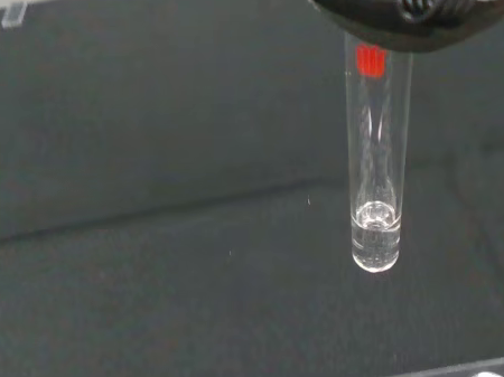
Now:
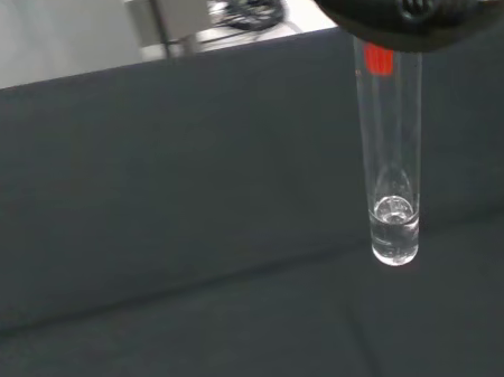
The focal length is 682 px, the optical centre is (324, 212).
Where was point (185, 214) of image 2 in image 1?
[300, 113]
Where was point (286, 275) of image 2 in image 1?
[407, 177]
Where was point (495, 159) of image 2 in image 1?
out of view
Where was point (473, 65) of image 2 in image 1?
out of view
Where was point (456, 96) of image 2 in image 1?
out of view
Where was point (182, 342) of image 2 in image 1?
[298, 237]
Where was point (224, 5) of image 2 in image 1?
out of view
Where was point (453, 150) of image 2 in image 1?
out of view
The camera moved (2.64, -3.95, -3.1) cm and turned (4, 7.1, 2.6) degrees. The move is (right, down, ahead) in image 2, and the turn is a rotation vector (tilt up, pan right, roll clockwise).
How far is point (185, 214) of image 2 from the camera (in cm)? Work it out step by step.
Match in image 1: (300, 113)
Lens distortion: small
Corrected for the turn = (300, 113) rotated by (-4, -7.1, -2.6) degrees = (212, 163)
Shift in y = 163 − 214 = -51 px
Pixels from centre = 163 − 212 = -49 px
Depth = (focal length × move down − pixels from centre × move ahead) ÷ shift = (682 × (-3.95) − (-49) × (-3.1)) ÷ (-51) = (-2693.9 − 151.9) ÷ (-51) = -2845.8 ÷ (-51) = 55.8 cm
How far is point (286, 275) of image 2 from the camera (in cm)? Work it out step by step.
Match in image 1: (407, 177)
Lens distortion: small
Corrected for the turn = (407, 177) rotated by (-4, -7.1, -2.6) degrees = (321, 223)
Shift in y = 223 − 275 = -52 px
Pixels from centre = 223 − 212 = 11 px
Depth = (focal length × move down − pixels from centre × move ahead) ÷ shift = (682 × (-3.95) − 11 × (-3.1)) ÷ (-52) = (-2693.9 − (-34.1)) ÷ (-52) = -2659.8 ÷ (-52) = 51.2 cm
